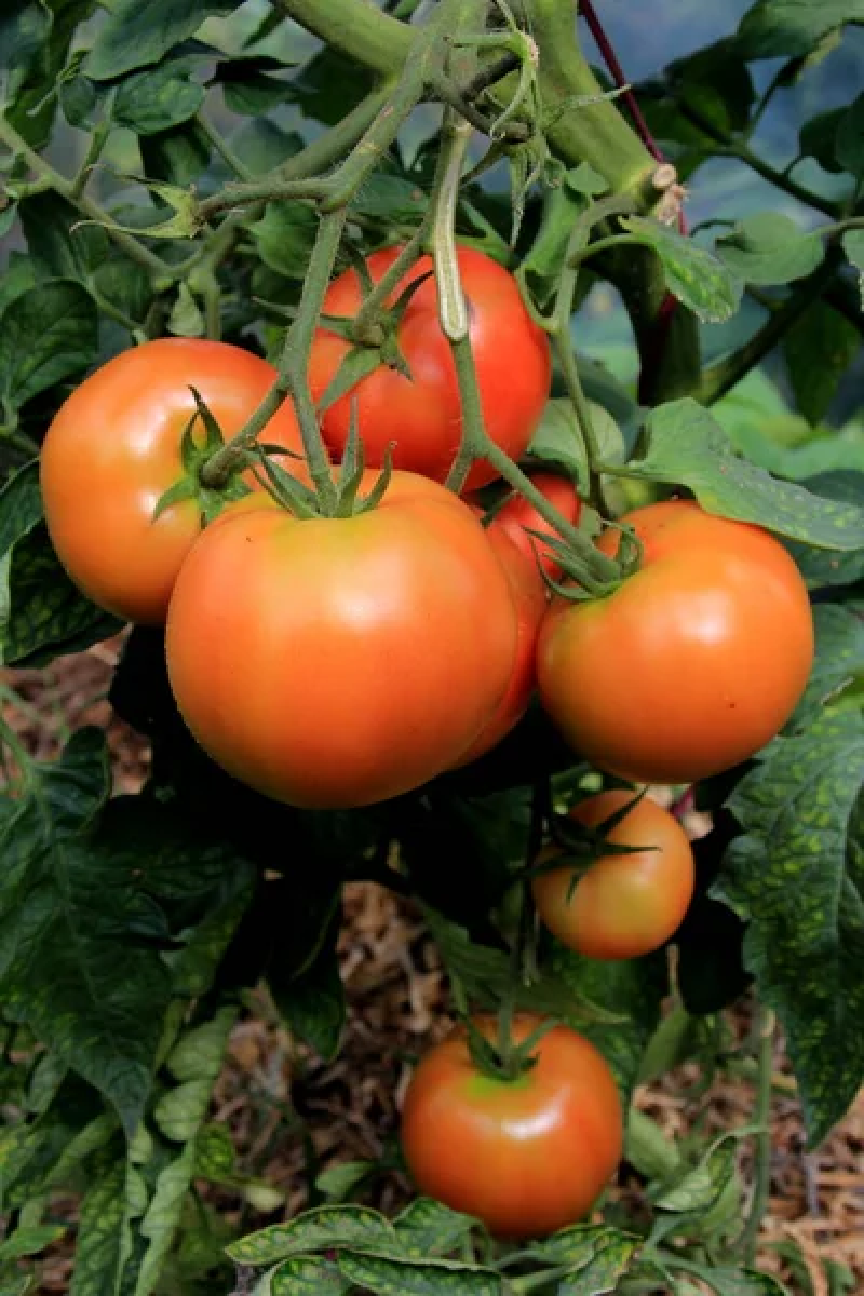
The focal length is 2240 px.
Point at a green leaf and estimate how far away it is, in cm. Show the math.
Position in the image: (316, 1234)
Endpoints: (227, 1249), (389, 1223)
Size in pixels = sqrt((389 - 227)^2 + (1249 - 1223)^2) = 164 px
Physical size ≈ 4.3 cm
Depth = focal length * physical size / size in pixels = 2240 * 4.3 / 164 = 58.7 cm
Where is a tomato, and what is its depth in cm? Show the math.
Position in the image: (340, 646)
Endpoints: (176, 694), (508, 590)
Size in pixels = sqrt((508 - 176)^2 + (694 - 590)^2) = 348 px
Physical size ≈ 7.4 cm
Depth = focal length * physical size / size in pixels = 2240 * 7.4 / 348 = 47.6 cm
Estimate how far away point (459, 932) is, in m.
0.670
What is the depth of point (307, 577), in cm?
47.1
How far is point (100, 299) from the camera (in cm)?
61.0
